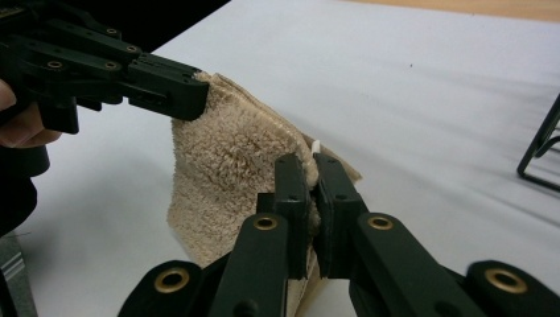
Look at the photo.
Operator: Camera-to-towel at pixel (231, 159) range?
Robot: Roughly 13.9 cm.
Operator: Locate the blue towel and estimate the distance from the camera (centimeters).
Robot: I can't find the blue towel in this picture.
